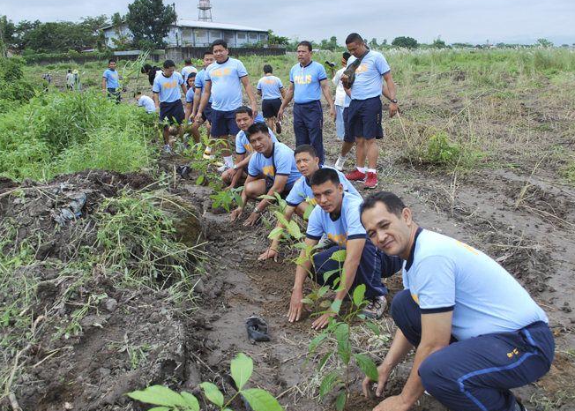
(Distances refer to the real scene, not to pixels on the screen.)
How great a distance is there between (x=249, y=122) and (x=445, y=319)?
3.38m

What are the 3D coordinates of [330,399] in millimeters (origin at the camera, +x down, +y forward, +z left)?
(1011, 1998, -223)

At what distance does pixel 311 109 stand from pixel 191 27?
40.7 meters

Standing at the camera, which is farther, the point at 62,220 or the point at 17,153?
the point at 17,153

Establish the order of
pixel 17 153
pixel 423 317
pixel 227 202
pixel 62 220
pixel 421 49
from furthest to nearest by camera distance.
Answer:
pixel 421 49 > pixel 17 153 > pixel 227 202 > pixel 62 220 > pixel 423 317

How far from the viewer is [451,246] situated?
1.57 meters

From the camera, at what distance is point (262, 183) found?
4.25m

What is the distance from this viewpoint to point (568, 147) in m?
6.25

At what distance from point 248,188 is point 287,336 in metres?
2.06

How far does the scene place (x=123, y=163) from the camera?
487cm

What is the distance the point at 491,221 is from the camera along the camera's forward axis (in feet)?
13.0

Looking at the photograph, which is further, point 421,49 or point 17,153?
point 421,49

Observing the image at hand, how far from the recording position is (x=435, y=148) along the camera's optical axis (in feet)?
18.7

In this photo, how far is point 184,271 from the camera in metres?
3.05

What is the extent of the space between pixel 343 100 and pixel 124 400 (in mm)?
5752

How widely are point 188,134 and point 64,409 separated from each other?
5.33 m

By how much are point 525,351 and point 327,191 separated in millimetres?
1316

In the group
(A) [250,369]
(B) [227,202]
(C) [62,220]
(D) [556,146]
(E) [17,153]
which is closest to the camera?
(A) [250,369]

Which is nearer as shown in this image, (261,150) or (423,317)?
(423,317)

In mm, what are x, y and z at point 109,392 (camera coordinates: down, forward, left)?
(871, 1811, 830)

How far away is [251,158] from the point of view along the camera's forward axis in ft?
13.7

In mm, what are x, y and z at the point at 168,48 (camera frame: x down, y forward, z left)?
(-11015, 27325, 8340)

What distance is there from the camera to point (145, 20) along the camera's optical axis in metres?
39.7
